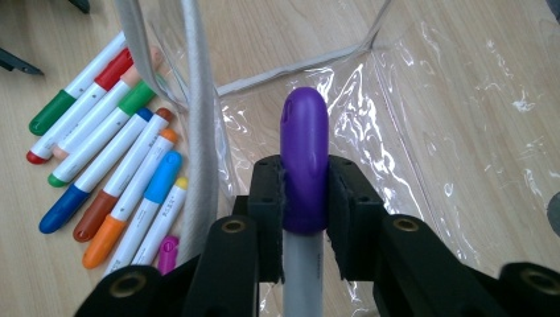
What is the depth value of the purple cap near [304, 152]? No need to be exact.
Looks like 10 cm.
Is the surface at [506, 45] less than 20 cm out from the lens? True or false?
False.
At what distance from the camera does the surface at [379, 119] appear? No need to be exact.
It's roughly 28 cm from the lens.
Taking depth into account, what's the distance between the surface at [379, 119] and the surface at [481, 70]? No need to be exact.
Roughly 12 cm in a straight line.
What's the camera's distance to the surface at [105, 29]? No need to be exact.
About 28 cm.
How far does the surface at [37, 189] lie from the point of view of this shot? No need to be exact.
It's about 26 cm away.
